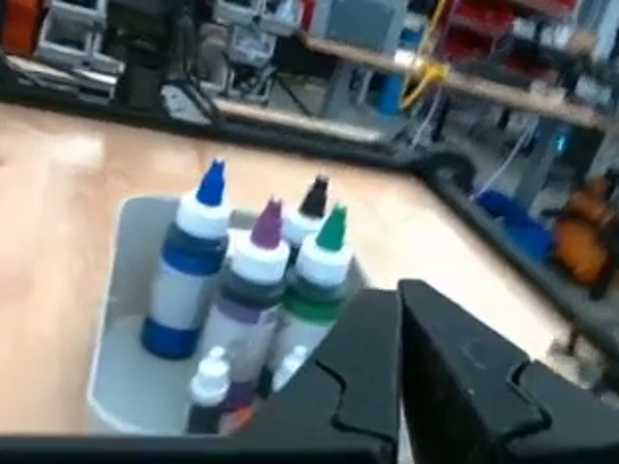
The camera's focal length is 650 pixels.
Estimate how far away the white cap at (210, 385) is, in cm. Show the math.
Actual size ≈ 2.5 cm
Endpoints: (210, 351), (210, 405)
Size in the image = 405 - 351 = 54 px
Depth = focal length × actual size / size in the image = 650 × 2.5 / 54 = 30.1 cm
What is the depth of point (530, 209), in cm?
326.7
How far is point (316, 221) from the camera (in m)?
0.368
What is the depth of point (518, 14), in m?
4.366
